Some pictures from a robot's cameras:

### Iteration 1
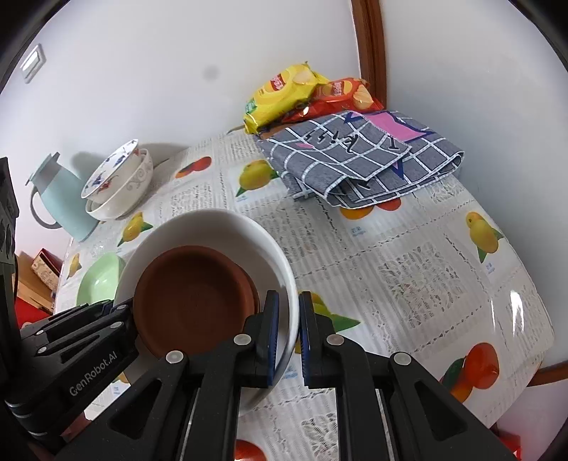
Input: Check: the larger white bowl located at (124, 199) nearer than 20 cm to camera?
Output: no
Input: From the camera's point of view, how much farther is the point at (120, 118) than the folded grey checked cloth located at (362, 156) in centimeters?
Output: 7.3
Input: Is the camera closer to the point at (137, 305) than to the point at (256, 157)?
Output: yes
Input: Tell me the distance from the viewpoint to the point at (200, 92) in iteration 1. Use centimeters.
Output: 38.6

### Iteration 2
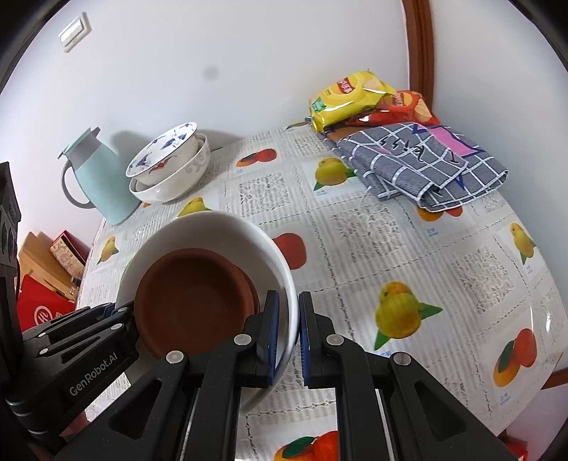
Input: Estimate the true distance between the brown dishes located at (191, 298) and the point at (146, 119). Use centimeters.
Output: 50.1
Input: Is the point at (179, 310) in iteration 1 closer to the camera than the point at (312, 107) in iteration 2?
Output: yes
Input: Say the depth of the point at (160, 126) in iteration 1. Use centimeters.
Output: 40.8
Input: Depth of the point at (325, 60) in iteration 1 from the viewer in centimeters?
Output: 40.6
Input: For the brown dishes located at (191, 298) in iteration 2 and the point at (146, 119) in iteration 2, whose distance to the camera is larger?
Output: point at (146, 119) in iteration 2
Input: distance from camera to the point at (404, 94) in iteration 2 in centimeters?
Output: 34.5
